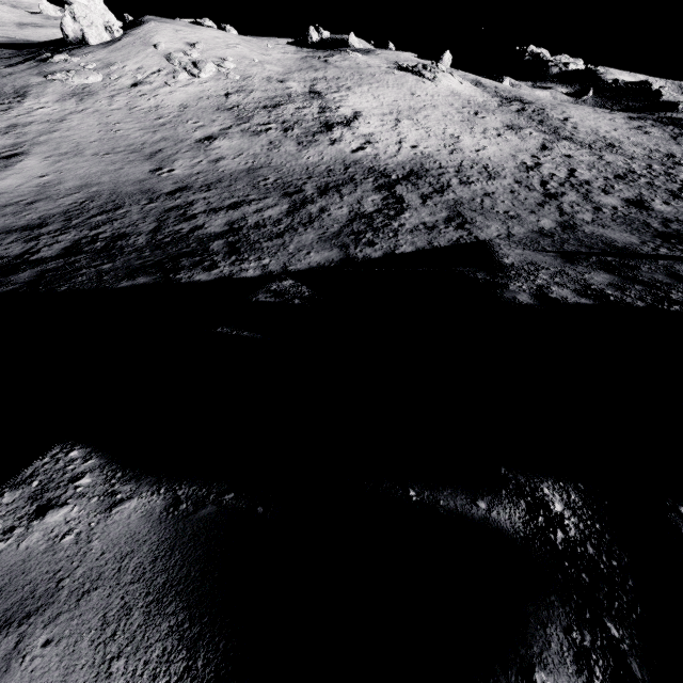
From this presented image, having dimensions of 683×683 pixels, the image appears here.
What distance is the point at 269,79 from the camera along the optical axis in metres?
26.0

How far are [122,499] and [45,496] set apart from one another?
0.34 meters

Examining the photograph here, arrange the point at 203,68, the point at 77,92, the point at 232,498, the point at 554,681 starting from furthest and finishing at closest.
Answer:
the point at 203,68, the point at 77,92, the point at 232,498, the point at 554,681

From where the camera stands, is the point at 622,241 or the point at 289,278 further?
the point at 622,241

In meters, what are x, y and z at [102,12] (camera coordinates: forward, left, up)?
(27.42, 19.15, 26.44)

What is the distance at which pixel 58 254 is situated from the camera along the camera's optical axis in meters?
8.77

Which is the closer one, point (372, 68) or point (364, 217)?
point (364, 217)

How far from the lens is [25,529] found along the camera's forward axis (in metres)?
1.40

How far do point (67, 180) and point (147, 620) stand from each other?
55.9ft

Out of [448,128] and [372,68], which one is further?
[372,68]

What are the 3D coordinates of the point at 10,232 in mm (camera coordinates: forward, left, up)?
(9672, 9385, 3098)

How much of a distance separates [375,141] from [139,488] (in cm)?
2150

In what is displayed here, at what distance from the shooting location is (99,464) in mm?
1775

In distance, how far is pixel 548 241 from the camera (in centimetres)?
938

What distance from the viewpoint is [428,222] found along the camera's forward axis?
10.8 meters

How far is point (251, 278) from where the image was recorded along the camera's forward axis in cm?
733

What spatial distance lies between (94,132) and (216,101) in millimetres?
8116

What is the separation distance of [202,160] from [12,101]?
13596 mm

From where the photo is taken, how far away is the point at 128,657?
3.43 ft

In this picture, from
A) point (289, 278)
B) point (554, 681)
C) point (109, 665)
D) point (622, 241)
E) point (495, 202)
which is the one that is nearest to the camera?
point (109, 665)

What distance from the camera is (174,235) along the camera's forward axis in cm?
978

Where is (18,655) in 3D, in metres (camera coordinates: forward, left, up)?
(1.03, 0.97, -0.95)

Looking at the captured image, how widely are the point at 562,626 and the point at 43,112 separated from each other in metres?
27.4
